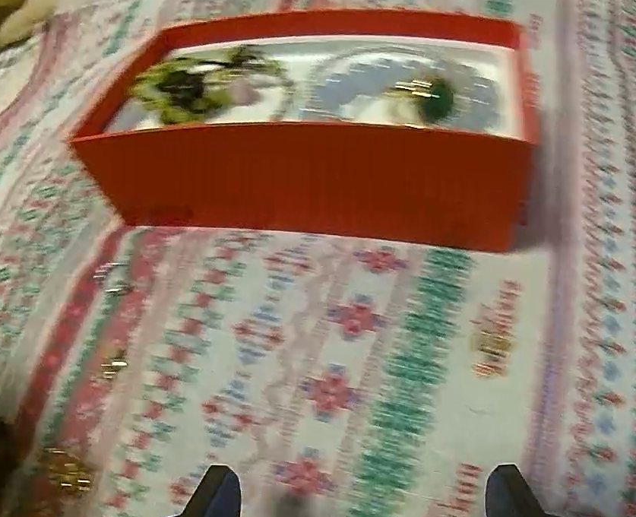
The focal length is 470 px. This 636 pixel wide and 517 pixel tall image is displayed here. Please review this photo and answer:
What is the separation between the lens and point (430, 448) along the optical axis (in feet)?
0.433

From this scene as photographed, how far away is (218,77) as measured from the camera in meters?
0.201

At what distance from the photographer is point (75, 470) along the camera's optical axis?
147mm

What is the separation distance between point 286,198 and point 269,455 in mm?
94

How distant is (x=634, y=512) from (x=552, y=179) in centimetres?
14.4

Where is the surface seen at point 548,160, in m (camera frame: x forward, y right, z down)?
(0.198, 0.105, -0.050)

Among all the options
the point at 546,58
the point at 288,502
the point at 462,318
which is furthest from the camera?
the point at 546,58

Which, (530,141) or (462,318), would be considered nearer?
(530,141)

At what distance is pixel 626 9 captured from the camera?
244 mm

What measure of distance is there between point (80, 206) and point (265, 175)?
125mm

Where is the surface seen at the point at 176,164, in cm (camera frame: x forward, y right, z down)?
(17.8, -5.6, -3.9)

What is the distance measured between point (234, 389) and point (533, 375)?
0.102m

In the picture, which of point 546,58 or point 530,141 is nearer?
point 530,141

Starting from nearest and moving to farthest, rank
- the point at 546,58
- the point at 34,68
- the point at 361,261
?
the point at 361,261, the point at 546,58, the point at 34,68

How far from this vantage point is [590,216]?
0.175m

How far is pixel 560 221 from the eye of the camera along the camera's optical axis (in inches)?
6.93

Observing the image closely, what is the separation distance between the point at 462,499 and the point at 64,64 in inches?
19.82

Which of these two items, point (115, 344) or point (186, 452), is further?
point (115, 344)

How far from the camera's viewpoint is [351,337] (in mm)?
161

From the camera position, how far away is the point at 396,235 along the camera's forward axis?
0.592 ft

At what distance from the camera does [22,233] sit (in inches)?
9.15

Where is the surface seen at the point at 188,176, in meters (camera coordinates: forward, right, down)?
(0.182, -0.052, -0.034)

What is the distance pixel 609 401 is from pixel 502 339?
0.043 meters
